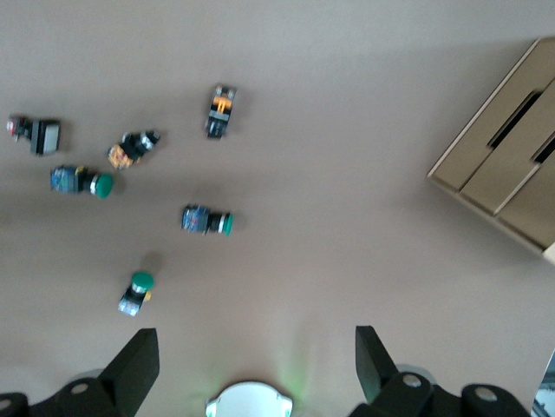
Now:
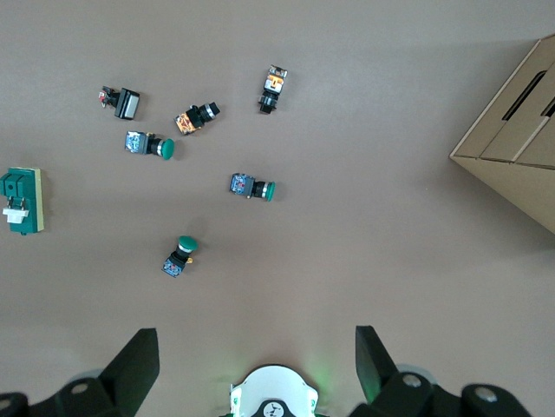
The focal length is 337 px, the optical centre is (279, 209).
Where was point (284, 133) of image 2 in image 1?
[239, 158]
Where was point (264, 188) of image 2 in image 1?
[221, 223]
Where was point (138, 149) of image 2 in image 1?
[68, 189]
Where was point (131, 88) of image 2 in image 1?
[47, 114]
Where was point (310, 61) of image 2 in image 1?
[264, 73]
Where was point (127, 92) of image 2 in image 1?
[40, 125]
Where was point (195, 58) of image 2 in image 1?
[121, 75]
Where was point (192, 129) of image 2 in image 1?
[128, 162]
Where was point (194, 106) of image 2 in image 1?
[128, 136]
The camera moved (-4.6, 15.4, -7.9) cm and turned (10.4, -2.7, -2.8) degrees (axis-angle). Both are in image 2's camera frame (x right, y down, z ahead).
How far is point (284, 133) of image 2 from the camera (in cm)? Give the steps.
In image 1: (239, 158)
Lens distortion: small
Without the rotation = (239, 158) rotated by (-10.4, 2.7, 2.8) degrees = (256, 218)
Shift in y = 218 − 133 = 85 px
Pixels from centre = 218 − 209 = 9 px
Depth = (focal length × move down − pixels from centre × move ahead) ÷ shift = (337 × 15.4 − 9 × (-7.9)) ÷ 85 = (5189.8 − (-71.1)) ÷ 85 = 5260.9 ÷ 85 = 61.9 cm
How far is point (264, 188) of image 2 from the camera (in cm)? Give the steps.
In image 1: (221, 223)
Lens distortion: small
Without the rotation = (221, 223) rotated by (-10.4, 2.7, 2.8) degrees = (234, 283)
Shift in y = 283 − 188 = 95 px
Pixels from centre = 283 − 209 = 74 px
Depth = (focal length × move down − pixels from centre × move ahead) ÷ shift = (337 × 15.4 − 74 × (-7.9)) ÷ 95 = (5189.8 − (-584.6)) ÷ 95 = 5774.4 ÷ 95 = 60.8 cm
